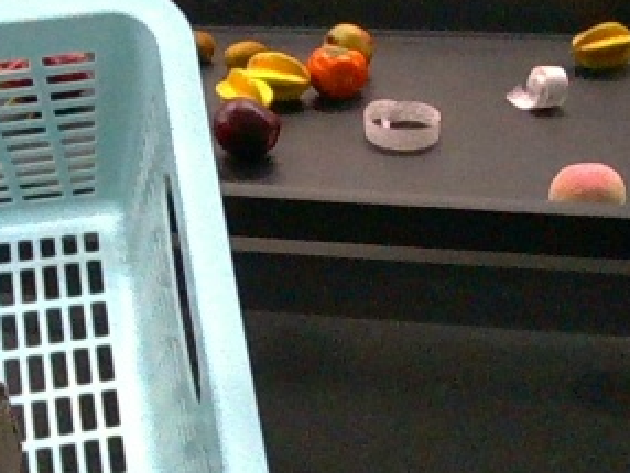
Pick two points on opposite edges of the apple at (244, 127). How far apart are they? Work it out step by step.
Actual span: about 7.4 cm
Opposite edges: (231, 154), (257, 103)
Apparent span = sqrt((257 - 231)^2 + (154 - 103)^2) = 57 px
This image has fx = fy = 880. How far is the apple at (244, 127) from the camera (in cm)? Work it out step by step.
Distance = focal length * actual span / apparent span = 880 * 7.4 / 57 = 114.2 cm
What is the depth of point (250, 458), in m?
0.321
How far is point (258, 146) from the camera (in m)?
1.130
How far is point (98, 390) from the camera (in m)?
0.500
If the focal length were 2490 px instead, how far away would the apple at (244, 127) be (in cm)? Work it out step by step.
Distance = focal length * actual span / apparent span = 2490 * 7.4 / 57 = 323.3 cm
